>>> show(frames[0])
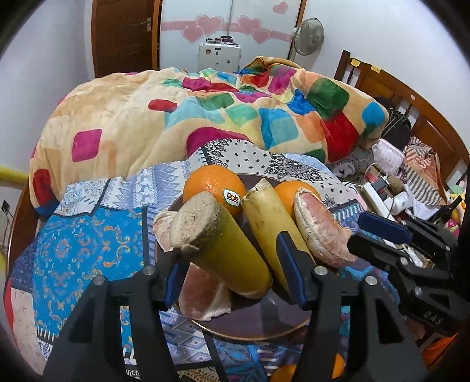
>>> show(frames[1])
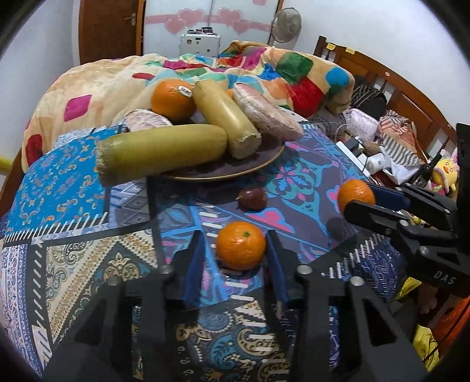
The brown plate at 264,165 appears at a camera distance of sixteen centimetres.
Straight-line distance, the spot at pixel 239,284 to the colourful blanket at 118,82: fifty-six centimetres.
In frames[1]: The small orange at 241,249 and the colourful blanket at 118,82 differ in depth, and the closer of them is the small orange.
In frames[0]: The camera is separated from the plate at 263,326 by twelve centimetres.
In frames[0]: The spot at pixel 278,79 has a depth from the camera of sixty-eight centimetres.
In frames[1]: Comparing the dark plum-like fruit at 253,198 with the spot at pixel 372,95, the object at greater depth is the spot at pixel 372,95.
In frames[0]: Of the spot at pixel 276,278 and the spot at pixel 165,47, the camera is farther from the spot at pixel 165,47.
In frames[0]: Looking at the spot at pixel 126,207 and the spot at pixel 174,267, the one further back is the spot at pixel 126,207.
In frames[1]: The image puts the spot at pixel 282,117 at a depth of seventeen centimetres.
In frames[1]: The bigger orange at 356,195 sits twelve centimetres from the camera.
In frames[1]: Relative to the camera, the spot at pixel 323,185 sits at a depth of nineteen centimetres.
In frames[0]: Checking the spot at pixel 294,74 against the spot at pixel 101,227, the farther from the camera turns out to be the spot at pixel 294,74.
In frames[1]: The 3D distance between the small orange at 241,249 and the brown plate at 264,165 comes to eight centimetres.
